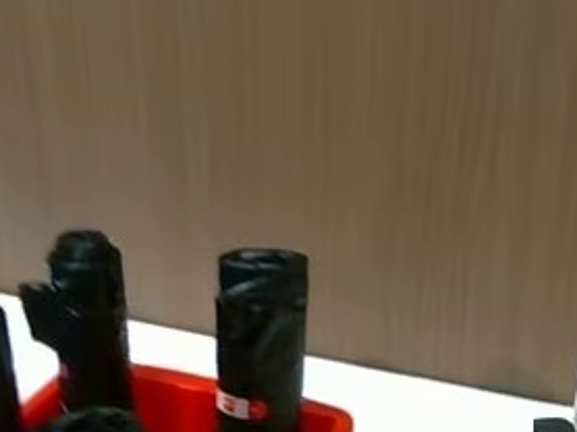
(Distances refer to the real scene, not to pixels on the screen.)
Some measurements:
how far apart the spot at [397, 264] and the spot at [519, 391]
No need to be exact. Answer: about 13 cm
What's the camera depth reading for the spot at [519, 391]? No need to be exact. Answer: about 58 cm
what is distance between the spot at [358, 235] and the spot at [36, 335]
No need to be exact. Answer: about 24 cm
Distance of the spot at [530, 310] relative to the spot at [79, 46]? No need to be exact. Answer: about 38 cm
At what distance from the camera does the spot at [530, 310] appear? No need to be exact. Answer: about 56 cm
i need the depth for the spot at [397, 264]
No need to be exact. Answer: about 58 cm
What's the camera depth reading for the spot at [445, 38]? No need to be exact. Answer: about 51 cm
